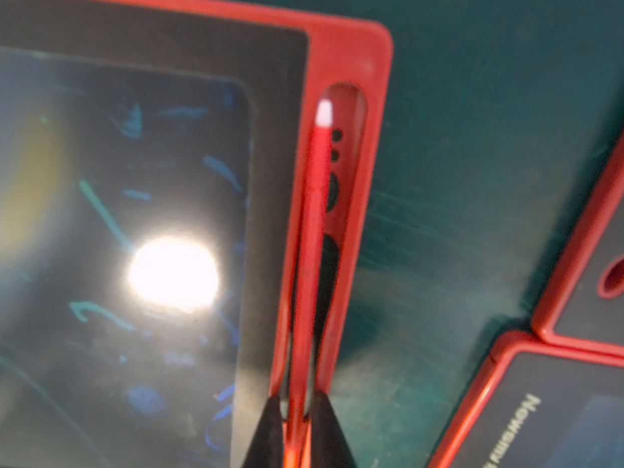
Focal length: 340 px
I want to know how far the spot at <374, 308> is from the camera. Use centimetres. It's 8.9 cm away.
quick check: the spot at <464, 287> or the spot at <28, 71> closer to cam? The spot at <28, 71> is closest.
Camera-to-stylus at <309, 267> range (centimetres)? Close to 7.7 cm.
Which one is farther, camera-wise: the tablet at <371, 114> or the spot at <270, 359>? The spot at <270, 359> is deeper.
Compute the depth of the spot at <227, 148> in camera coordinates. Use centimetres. Its depth is about 7.0 cm.
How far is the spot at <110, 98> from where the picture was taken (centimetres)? Looks like 6.5 cm.
